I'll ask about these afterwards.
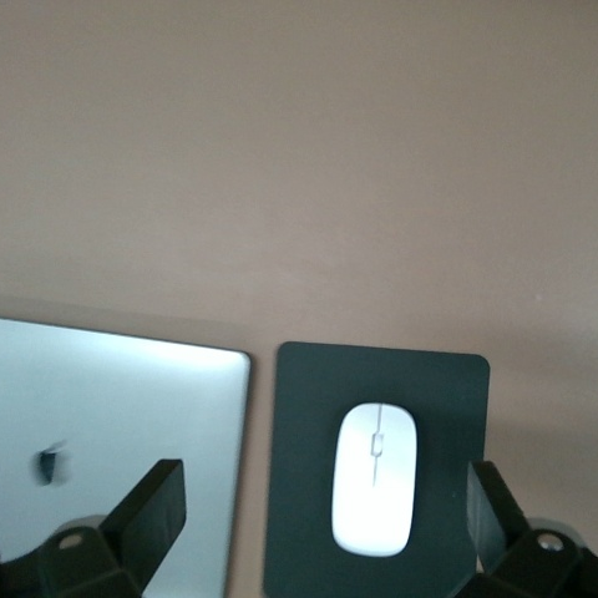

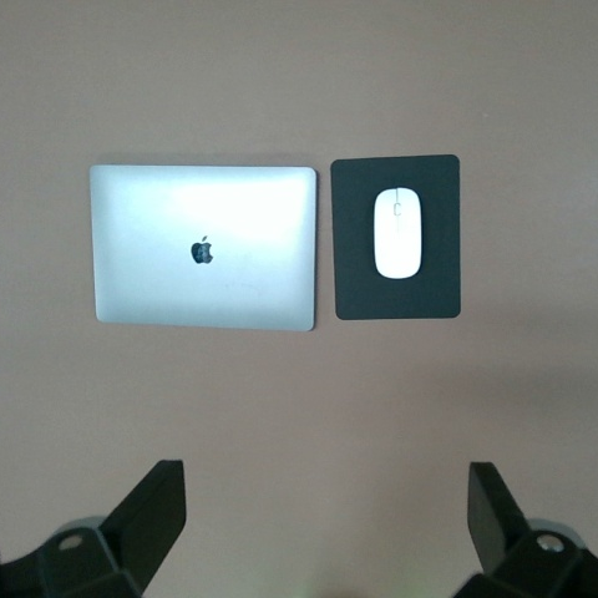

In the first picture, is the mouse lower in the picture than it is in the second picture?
yes
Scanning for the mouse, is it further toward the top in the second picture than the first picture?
yes
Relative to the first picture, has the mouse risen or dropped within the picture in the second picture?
risen
